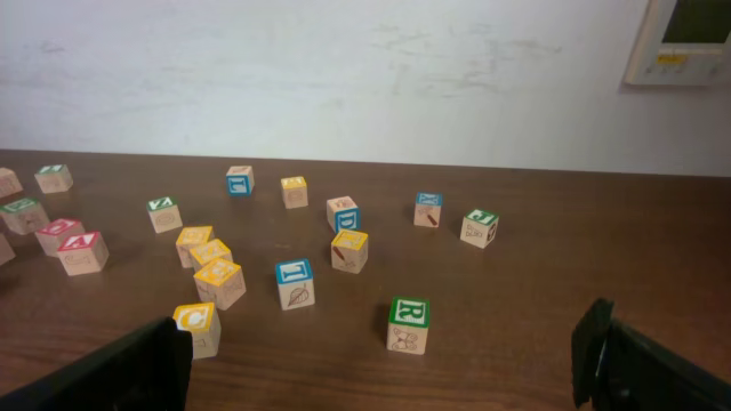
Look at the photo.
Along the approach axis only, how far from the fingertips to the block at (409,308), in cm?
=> About 16.3 cm.
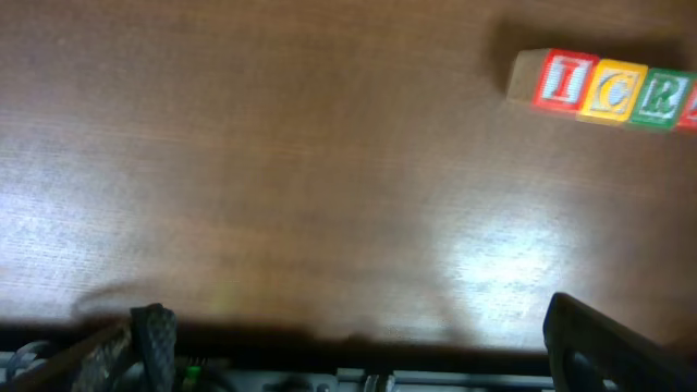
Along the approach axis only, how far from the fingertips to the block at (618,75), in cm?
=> About 13.1 cm.
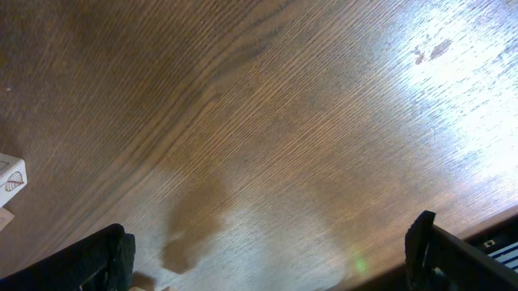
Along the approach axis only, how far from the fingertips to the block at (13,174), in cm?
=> About 11.1 cm.
